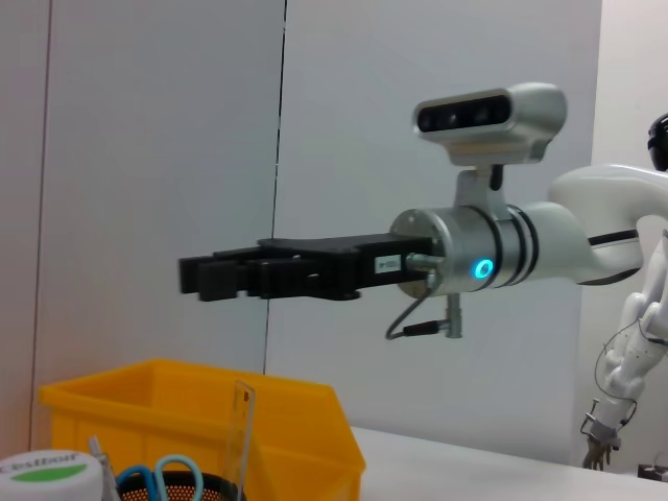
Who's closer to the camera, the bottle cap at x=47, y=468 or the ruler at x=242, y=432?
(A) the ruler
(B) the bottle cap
B
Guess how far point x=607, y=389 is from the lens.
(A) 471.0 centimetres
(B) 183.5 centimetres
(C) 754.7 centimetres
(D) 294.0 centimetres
B
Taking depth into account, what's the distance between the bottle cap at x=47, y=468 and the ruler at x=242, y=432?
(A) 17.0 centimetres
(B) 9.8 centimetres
A
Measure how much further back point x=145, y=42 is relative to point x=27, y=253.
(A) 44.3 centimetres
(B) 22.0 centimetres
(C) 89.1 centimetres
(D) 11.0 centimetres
D
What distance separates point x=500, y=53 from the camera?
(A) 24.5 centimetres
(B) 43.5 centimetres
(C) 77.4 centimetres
C
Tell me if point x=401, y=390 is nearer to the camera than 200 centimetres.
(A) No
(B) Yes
B
